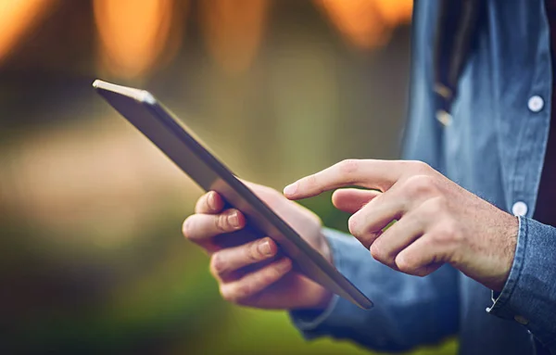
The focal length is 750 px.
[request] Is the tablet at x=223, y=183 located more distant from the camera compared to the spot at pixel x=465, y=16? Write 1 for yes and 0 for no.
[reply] 0
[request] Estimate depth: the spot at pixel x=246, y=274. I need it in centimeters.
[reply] Approximately 57.0 cm.
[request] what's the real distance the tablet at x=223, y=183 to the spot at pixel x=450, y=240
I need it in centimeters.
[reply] Approximately 14.0 cm.
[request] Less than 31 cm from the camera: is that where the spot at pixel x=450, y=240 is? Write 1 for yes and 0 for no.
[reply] 0
